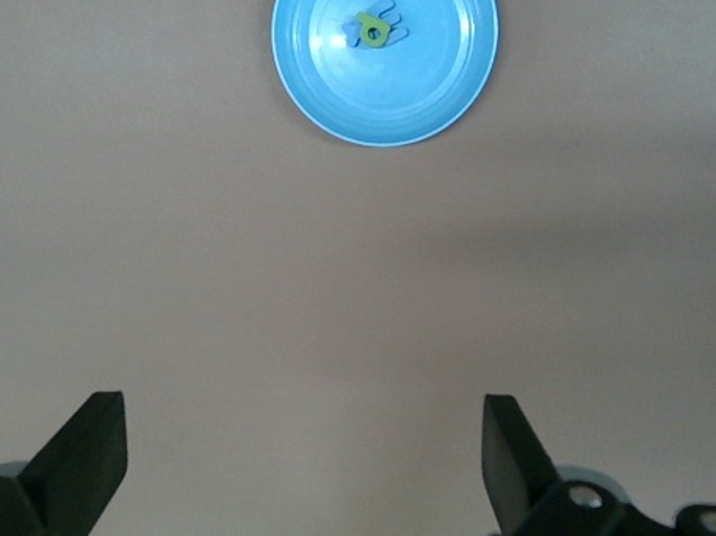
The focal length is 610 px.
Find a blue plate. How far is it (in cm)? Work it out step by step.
Location: (384, 28)
Opposite edges: (273, 30), (497, 30)
Size in the image = 497 - 273 = 224 px
Real size ≈ 19.7 cm
Depth = focal length * real size / size in the image = 610 * 19.7 / 224 = 53.6 cm
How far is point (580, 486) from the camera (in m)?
0.109
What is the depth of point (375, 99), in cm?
56.4
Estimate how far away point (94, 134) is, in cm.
58.9
